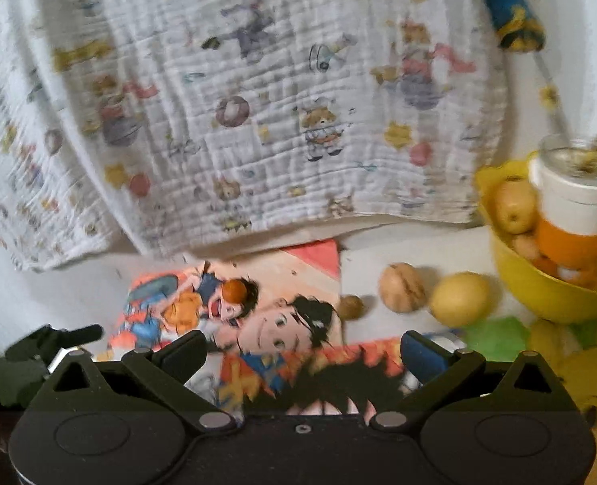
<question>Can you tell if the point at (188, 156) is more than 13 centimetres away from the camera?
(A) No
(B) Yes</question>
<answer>(B) Yes</answer>
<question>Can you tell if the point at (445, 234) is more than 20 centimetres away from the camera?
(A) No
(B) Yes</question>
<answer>(B) Yes</answer>
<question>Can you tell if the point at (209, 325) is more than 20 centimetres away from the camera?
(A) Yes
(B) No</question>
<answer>(A) Yes</answer>
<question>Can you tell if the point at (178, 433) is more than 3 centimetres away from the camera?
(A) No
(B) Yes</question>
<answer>(B) Yes</answer>
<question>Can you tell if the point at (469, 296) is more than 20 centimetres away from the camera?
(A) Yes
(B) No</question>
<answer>(A) Yes</answer>
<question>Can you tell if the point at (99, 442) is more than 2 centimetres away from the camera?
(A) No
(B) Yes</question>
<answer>(B) Yes</answer>
